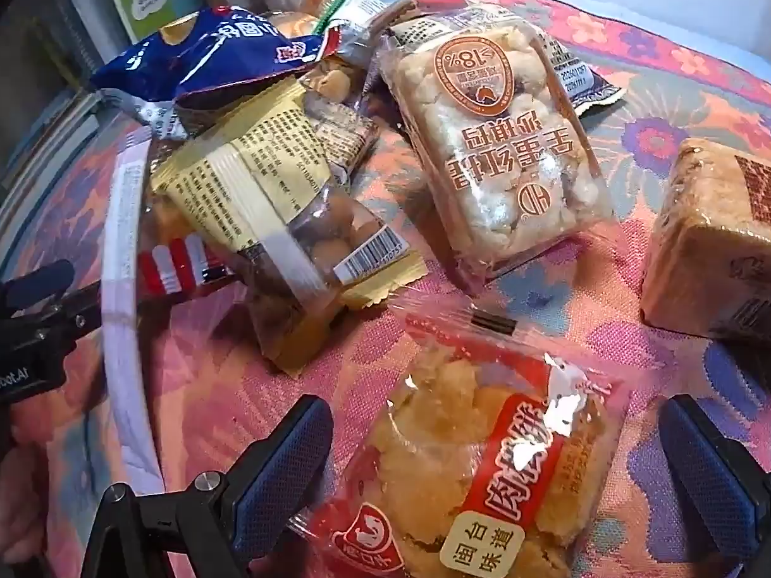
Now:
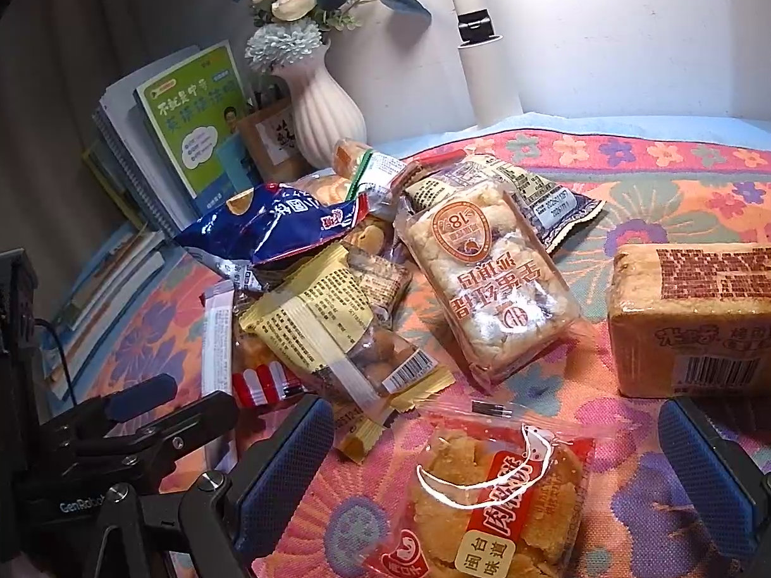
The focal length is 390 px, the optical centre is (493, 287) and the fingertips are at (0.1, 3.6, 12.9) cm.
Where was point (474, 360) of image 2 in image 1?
[467, 248]
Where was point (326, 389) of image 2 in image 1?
[255, 277]
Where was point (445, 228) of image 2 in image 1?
[452, 66]
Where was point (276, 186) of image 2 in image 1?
[227, 9]
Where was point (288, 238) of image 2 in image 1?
[230, 67]
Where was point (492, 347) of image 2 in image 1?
[497, 234]
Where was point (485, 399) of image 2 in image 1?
[477, 305]
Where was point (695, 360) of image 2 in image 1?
[753, 302]
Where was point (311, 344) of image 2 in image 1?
[239, 211]
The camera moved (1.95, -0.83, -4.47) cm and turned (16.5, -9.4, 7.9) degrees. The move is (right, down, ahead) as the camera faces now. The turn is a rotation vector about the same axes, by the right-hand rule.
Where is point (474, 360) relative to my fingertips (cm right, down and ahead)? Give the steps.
Match in image 1: (467, 248)
Lens distortion: small
Corrected for the turn = (467, 248) rotated by (-16.5, 9.4, -7.9) degrees = (534, 361)
Shift in x = 534 - 474 = 60 px
Pixels from centre = 534 - 493 = 41 px
Depth = (focal length * move right - pixels from centre * move ahead) / shift = (390 * 1.95 - 41 * (-4.47)) / 60 = (760.5 - (-183.27)) / 60 = 943.77 / 60 = 15.7 cm
Right of the camera = (x - centre x) * depth / focal length = (474 - 493) * 15.7 / 390 = -0.8 cm
Down from the camera = (y - centre y) * depth / focal length = (360 - 287) * 15.7 / 390 = 2.9 cm
From the fingertips = (right, down, depth) - fingertips = (-0.8, 2.9, 15.7) - (0.1, 3.6, 12.9) = (-0.9, -0.7, 2.8) cm
Would the fingertips close on that exact spot? no
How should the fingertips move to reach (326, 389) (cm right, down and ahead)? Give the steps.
Match in image 1: (255, 277)
Lens distortion: too large to triangulate
Estimated depth ~ 14.8 cm
Right of the camera ~ -7.0 cm
Down from the camera ~ 4.3 cm
From the fingertips = (right, down, depth) - fingertips = (-7.0, 4.3, 14.8) - (0.1, 3.6, 12.9) = (-7.1, 0.7, 1.9) cm
Would the fingertips close on that exact spot? no
